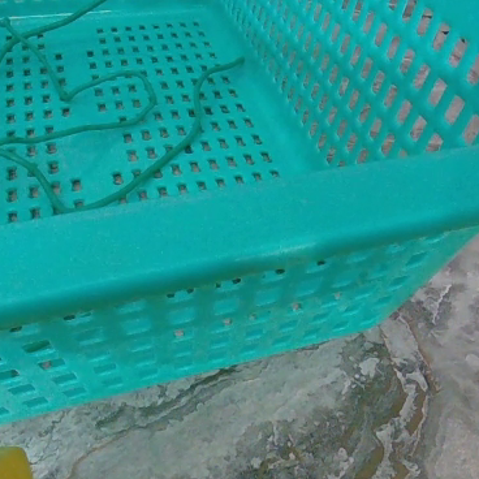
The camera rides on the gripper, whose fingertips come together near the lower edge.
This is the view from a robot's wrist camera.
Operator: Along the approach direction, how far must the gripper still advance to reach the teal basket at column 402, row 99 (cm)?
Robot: approximately 12.2cm
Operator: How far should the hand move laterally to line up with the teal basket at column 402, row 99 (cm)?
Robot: right 4.4cm
